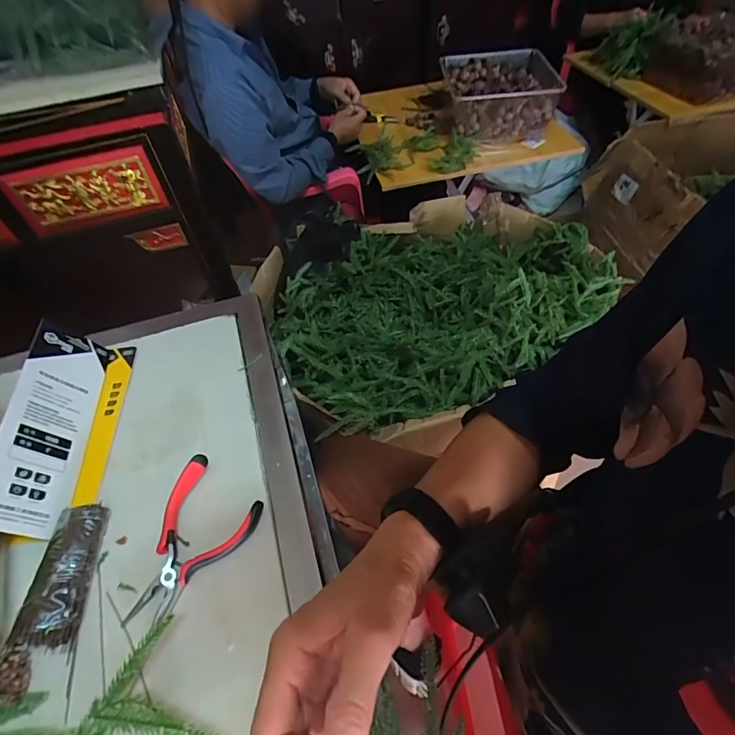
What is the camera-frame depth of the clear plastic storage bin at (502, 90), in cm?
119.4
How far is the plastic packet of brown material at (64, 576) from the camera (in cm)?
36.4
